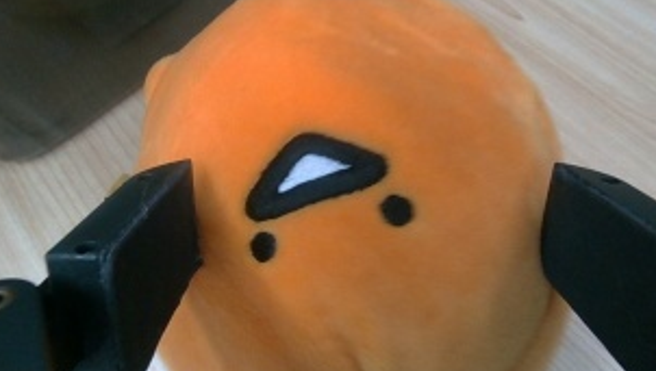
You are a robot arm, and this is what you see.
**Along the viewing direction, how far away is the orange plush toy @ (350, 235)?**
4 inches

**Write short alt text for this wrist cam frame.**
An orange plush toy with a simple stitched face sits between two black gripper jaws.

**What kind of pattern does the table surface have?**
It has a light wood-grain pattern.

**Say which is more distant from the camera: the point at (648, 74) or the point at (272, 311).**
The point at (648, 74)

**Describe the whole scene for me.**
A rounded orange plush with two black dot eyes and a black-outlined mouth fills the middle of the view, its face appearing upside down. Black gripper jaws are on its left and right. It's on a light wood-look surface, with something dark grey-brown in the upper left corner.

